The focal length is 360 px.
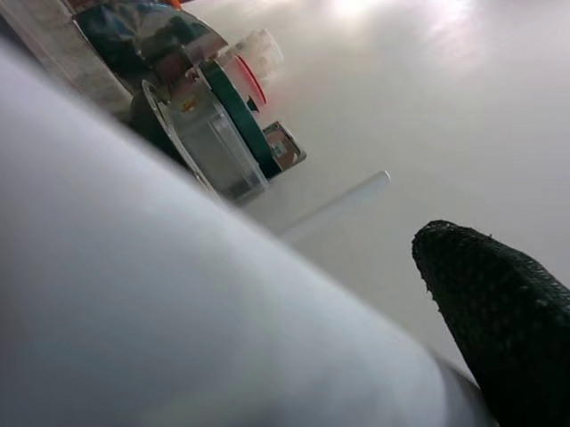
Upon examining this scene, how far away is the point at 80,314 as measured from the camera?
0.208 ft

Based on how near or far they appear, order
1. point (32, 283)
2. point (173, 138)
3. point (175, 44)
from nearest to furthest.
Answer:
point (32, 283)
point (173, 138)
point (175, 44)

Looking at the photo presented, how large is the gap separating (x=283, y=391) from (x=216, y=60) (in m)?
1.421

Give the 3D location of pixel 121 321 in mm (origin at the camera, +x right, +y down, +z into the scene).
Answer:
(-29, 19, 64)

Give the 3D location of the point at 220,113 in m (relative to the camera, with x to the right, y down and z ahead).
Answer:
(-0.165, -0.245, 0.892)

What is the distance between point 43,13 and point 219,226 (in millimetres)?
1174

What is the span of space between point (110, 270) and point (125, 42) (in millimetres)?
1178

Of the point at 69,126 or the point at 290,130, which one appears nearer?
the point at 69,126

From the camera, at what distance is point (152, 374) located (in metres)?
0.064

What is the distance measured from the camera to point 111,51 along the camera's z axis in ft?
3.395

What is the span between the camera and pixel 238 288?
71 mm

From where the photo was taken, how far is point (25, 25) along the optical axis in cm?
92.8

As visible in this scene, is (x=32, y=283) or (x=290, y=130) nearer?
(x=32, y=283)

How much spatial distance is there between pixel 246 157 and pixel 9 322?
91.4 centimetres

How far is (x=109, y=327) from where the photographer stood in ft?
0.208

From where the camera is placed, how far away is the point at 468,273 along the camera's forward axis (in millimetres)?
77

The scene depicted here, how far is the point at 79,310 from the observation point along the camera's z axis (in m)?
0.063

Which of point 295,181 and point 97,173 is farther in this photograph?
point 295,181

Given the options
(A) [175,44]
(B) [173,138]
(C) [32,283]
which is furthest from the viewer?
(A) [175,44]

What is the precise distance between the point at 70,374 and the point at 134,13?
46.49 inches

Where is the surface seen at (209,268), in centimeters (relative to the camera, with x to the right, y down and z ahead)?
(-1.5, 1.1, 7.0)

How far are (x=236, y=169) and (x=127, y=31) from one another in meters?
0.512

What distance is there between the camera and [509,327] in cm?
6.5
